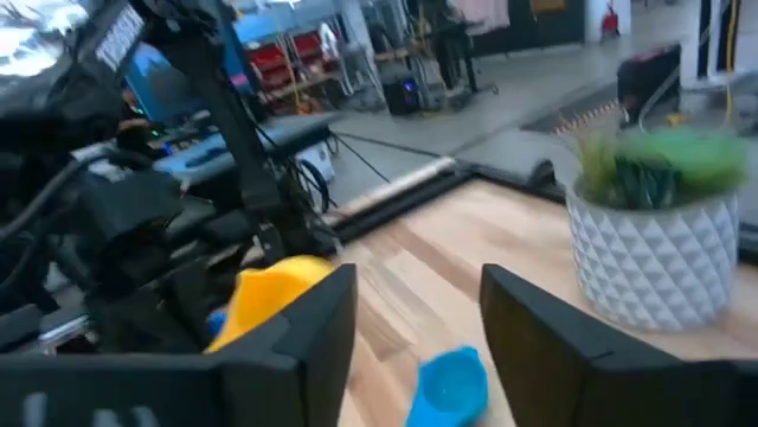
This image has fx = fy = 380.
the light blue cup @ (451, 390) camera range - 34.6 centimeters.
gripper-frame up/down to the light blue cup @ (451, 390) - 21.3 centimeters down.
L/R of the light blue cup @ (451, 390) w.r.t. gripper - Right.
